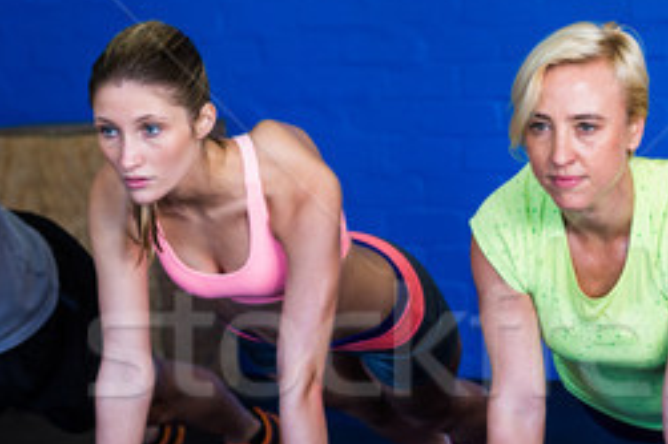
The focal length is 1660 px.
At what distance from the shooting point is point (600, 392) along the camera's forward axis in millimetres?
2423

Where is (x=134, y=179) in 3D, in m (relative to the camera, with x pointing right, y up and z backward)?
(-0.26, 0.05, -2.21)

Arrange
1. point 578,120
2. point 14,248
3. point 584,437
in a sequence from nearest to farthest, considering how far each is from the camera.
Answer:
point 578,120 < point 14,248 < point 584,437

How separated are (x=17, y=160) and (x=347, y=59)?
0.90m

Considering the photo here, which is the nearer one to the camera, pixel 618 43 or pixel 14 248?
pixel 618 43

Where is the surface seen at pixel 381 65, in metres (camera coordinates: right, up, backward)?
(0.13, 0.41, -4.38)

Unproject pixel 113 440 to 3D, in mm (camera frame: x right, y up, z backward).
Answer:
(-310, -307, -2343)

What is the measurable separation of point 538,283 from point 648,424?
0.43 m

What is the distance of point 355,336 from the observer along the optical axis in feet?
9.01

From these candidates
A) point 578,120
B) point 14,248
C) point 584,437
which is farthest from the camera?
point 584,437

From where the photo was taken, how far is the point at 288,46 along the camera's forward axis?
4.46m

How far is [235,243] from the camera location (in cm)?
244

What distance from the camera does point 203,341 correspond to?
4208 mm

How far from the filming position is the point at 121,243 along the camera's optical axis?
7.69 feet

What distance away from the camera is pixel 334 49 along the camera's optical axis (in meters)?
4.42

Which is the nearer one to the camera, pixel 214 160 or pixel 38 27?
pixel 214 160

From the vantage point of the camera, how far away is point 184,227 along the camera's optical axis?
8.03ft

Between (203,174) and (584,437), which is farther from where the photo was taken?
(584,437)

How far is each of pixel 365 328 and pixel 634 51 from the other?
32.7 inches

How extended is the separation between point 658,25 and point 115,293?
2139 mm

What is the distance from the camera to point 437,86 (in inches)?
170

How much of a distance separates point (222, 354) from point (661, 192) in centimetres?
228

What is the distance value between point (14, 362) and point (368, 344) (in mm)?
603
